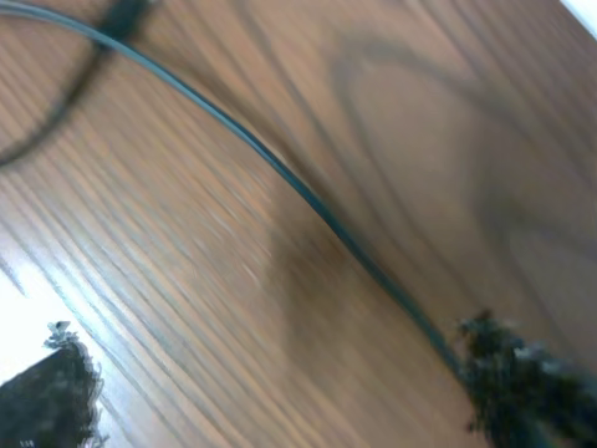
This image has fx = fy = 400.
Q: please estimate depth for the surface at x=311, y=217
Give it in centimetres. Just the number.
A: 19.0
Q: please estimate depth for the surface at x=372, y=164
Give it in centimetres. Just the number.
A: 19.6
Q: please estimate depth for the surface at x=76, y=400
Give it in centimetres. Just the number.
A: 8.6
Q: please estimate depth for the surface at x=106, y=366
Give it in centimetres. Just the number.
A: 17.2
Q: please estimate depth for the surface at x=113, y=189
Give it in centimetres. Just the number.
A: 17.8
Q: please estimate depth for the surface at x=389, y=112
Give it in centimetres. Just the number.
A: 19.9
